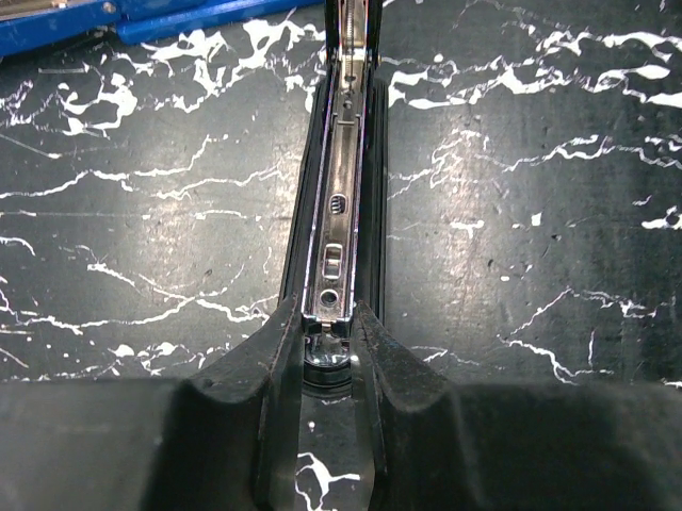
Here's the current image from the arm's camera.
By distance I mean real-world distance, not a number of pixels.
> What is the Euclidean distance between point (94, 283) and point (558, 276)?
236 mm.
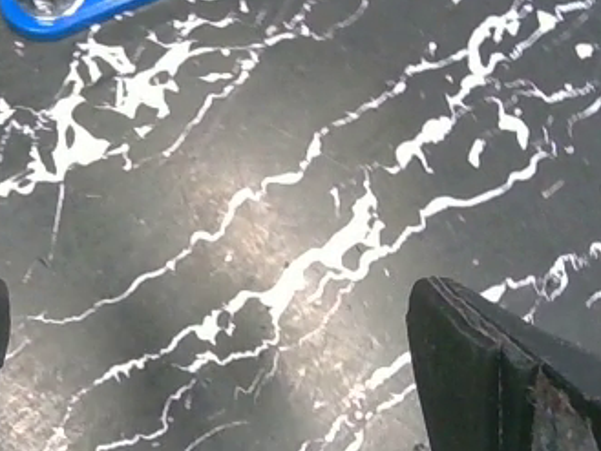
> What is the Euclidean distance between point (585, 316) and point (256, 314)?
137 mm.
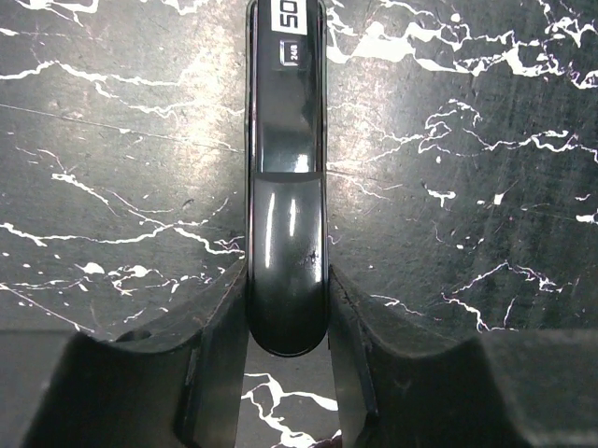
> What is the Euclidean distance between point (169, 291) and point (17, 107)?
110 mm.
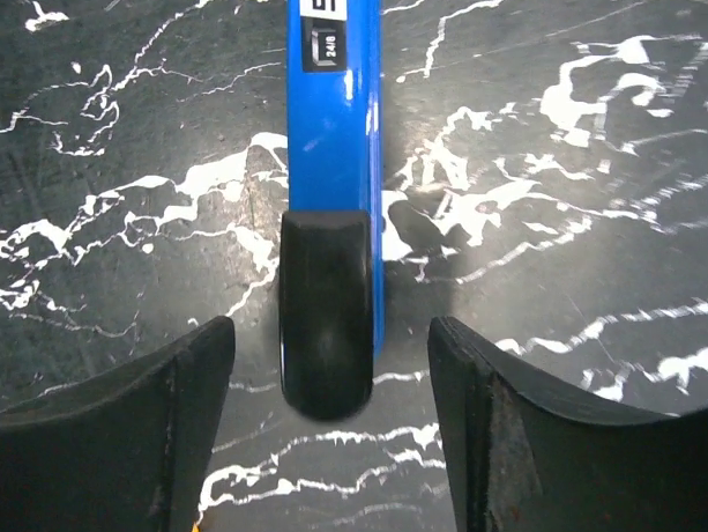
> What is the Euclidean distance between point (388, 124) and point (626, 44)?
90 mm.
